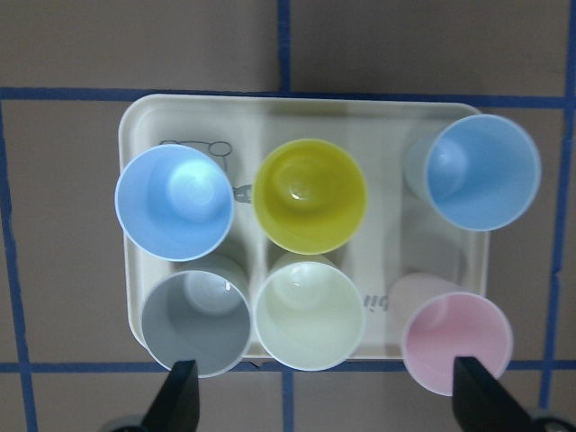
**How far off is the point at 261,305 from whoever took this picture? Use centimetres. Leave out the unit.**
32

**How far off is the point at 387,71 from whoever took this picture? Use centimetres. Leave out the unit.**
33

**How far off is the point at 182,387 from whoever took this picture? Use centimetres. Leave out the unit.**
13

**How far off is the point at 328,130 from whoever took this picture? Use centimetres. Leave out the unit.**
33

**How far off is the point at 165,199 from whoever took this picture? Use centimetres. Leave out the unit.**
33

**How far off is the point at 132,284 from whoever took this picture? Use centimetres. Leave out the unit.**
34

